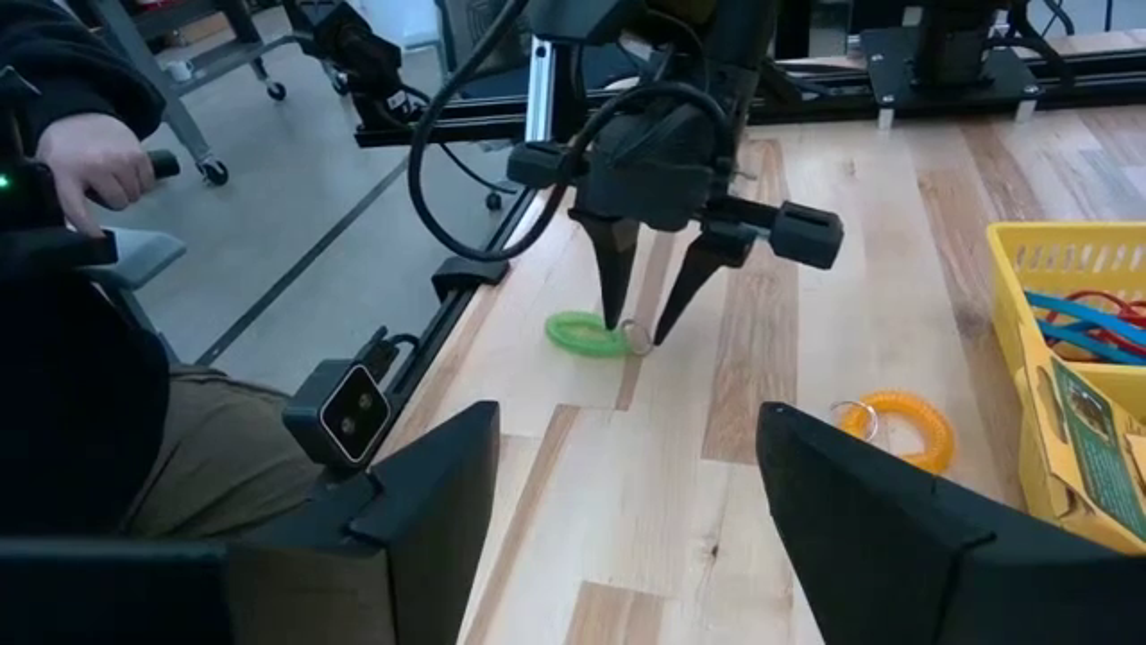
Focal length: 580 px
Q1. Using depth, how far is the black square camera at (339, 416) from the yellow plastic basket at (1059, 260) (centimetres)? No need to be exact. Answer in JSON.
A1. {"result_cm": 39}

